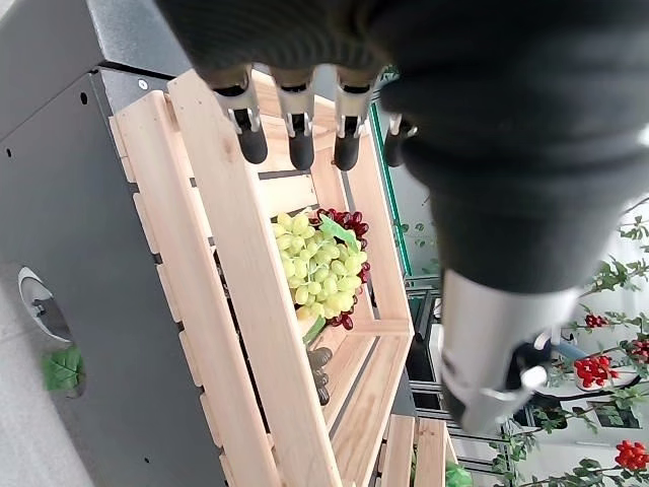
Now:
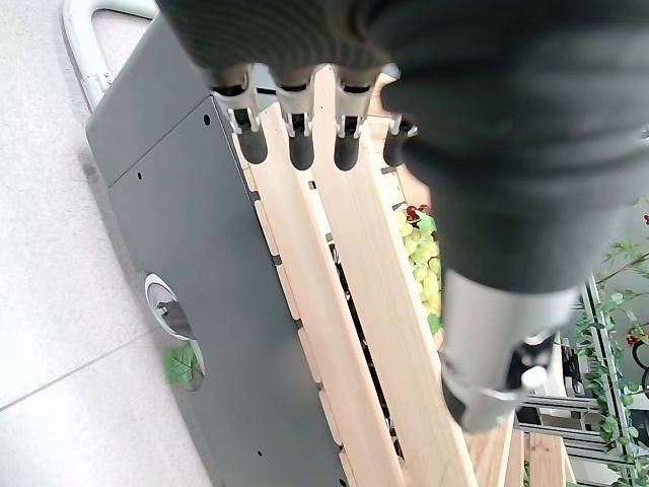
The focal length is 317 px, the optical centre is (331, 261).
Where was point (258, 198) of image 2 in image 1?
[136, 190]
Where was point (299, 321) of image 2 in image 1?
[180, 323]
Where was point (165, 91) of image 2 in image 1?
[38, 61]
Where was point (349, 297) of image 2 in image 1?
[230, 299]
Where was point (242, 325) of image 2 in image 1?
[125, 326]
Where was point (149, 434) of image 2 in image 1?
[22, 447]
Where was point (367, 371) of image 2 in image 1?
[245, 373]
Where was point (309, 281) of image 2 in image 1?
[190, 281]
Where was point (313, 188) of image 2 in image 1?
[194, 185]
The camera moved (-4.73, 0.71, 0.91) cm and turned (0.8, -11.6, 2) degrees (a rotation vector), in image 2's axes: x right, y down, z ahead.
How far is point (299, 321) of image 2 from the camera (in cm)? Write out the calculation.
Match in image 1: (180, 323)
Lens distortion: small
With the camera's turn undone = (180, 323) rotated by (-0.8, 11.6, -2) degrees = (255, 327)
Disparity in x = 255 - 299 = -44 px
Pixels from centre = 255 - 331 = -76 px
Depth = (focal length * move right - pixels from centre * move ahead) / disparity = (317 * (-4.73) - (-76) * 0.91) / (-44) = (-1499.41 - (-69.16)) / (-44) = -1430.25 / (-44) = 32.5 cm
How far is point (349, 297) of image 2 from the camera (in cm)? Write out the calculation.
Match in image 1: (230, 299)
Lens distortion: small
With the camera's turn undone = (230, 299) rotated by (-0.8, 11.6, -2) degrees = (299, 304)
Disparity in x = 299 - 349 = -50 px
Pixels from centre = 299 - 331 = -32 px
Depth = (focal length * move right - pixels from centre * move ahead) / disparity = (317 * (-4.73) - (-32) * 0.91) / (-50) = (-1499.41 - (-29.12)) / (-50) = -1470.29 / (-50) = 29.4 cm
